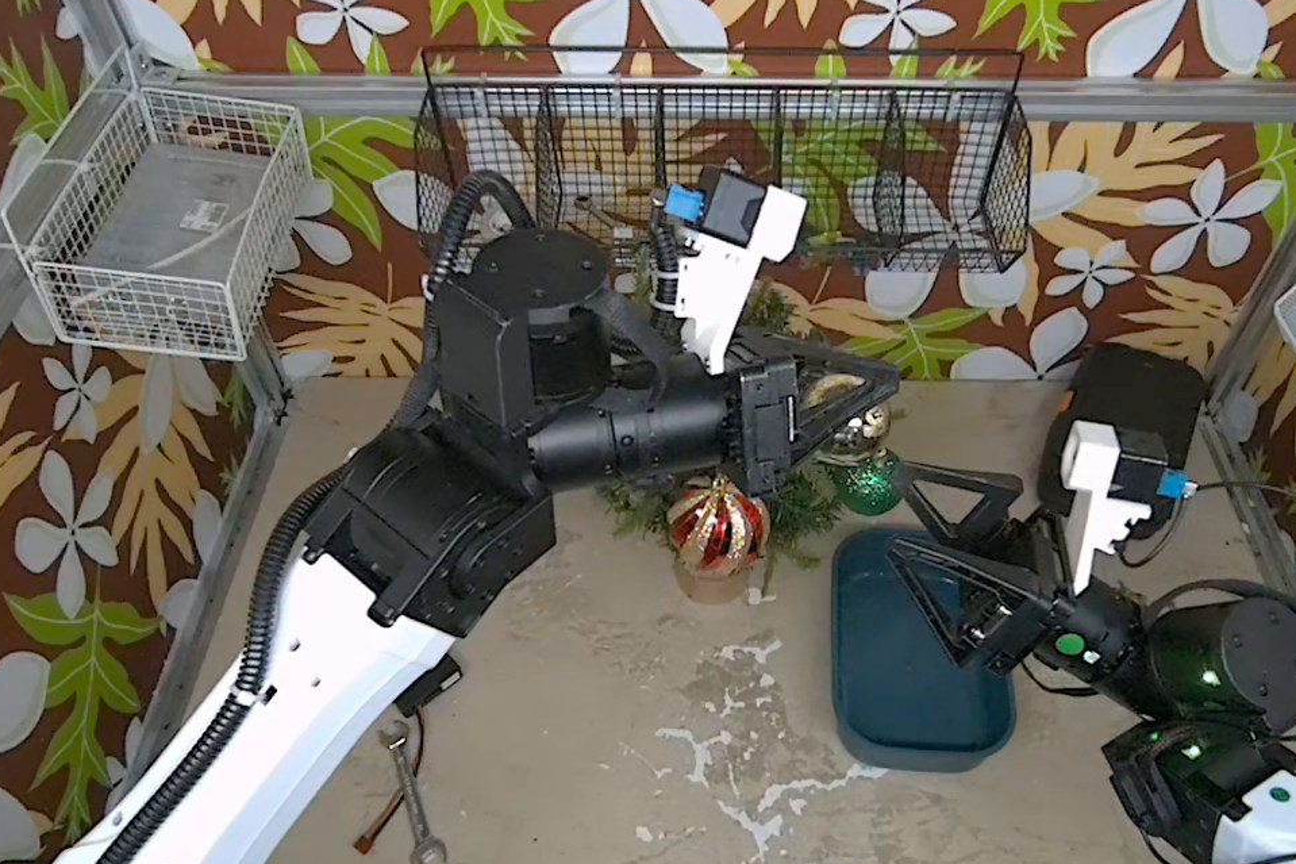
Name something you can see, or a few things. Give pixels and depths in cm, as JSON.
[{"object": "white wire basket", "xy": [166, 221], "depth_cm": 87.4}, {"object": "silver wrench", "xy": [393, 734], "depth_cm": 93.6}]
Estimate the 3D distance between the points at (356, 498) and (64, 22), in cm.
73.7
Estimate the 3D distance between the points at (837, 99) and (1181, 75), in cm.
33.7
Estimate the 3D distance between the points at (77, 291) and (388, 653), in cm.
55.3
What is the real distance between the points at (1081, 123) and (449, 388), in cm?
81.8
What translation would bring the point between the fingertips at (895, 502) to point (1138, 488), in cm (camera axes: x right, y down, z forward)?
11.8, -0.8, -5.3
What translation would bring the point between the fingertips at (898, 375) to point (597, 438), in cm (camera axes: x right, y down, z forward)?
-15.0, 3.6, -5.5
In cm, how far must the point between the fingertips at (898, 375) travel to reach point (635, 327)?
17.1
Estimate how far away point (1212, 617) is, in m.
0.515
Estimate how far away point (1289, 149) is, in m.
1.018
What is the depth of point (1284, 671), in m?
0.507
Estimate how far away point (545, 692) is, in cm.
98.3
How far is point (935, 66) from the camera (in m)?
0.944
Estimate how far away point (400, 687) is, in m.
0.428
